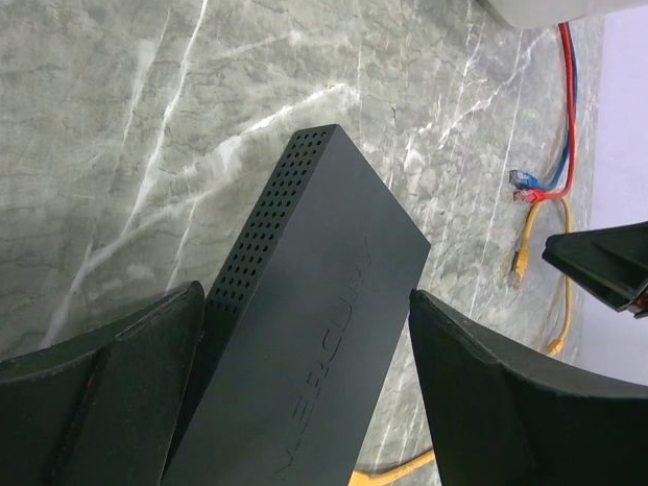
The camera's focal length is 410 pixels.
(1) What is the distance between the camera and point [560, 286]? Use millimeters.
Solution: 553
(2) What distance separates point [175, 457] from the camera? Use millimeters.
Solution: 122
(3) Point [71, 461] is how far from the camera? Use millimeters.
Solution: 72
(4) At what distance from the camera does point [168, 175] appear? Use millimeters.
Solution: 143
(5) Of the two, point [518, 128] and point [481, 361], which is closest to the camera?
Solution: point [481, 361]
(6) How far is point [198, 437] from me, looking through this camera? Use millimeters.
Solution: 127
